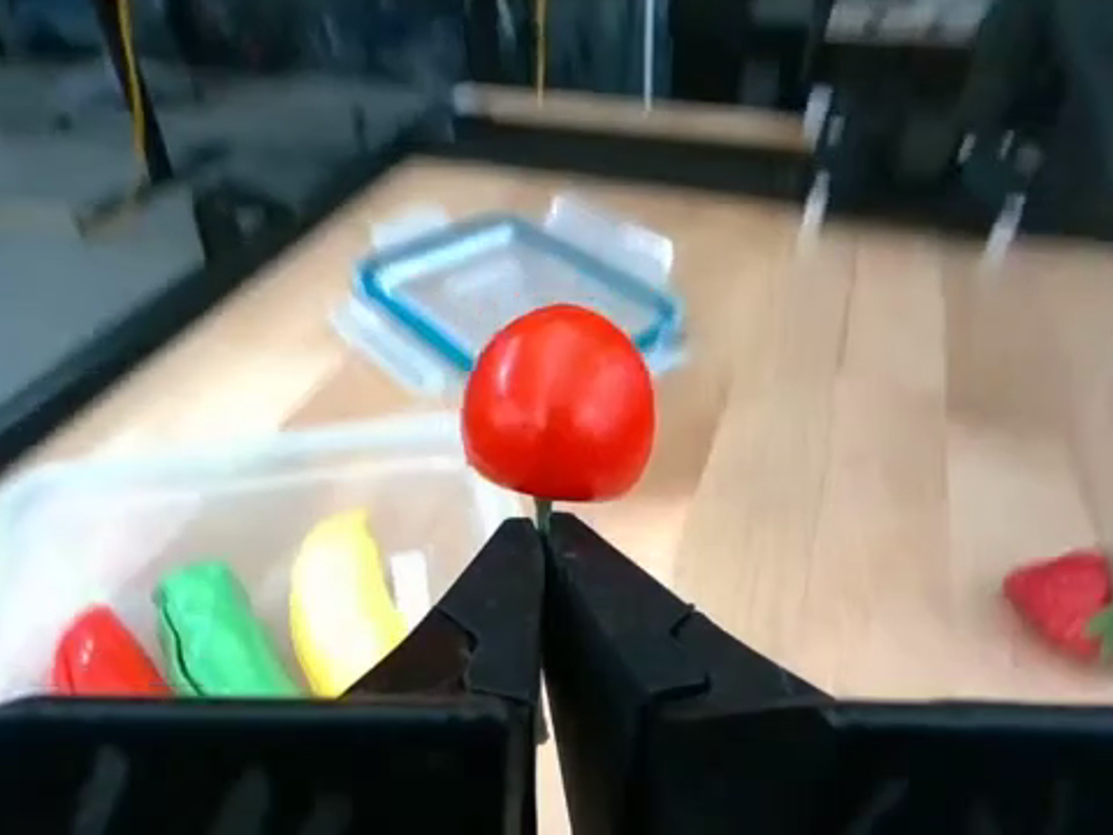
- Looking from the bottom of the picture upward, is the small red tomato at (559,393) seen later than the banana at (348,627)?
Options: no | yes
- yes
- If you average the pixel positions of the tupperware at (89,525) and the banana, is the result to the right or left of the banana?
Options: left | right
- left
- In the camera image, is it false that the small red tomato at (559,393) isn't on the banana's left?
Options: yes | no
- no
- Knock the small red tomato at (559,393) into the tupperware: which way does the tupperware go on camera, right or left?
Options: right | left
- left
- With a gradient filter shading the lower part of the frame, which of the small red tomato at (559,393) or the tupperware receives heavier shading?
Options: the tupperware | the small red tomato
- the tupperware
